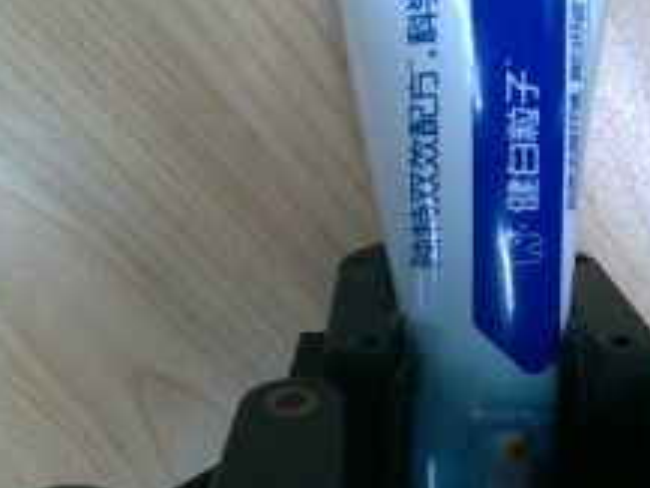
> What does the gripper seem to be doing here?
Gripping a tube
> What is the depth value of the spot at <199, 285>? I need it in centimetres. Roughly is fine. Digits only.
13
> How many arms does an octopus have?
Eight arms
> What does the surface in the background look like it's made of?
It looks like wood or a wood-grain laminate.
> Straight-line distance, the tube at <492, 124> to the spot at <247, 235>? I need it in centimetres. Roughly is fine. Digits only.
6
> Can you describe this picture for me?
A black gripper holds a shiny white-and-blue tube with Chinese writing on it above a pale wood-grain surface.
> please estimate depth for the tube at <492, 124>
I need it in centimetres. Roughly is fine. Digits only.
7
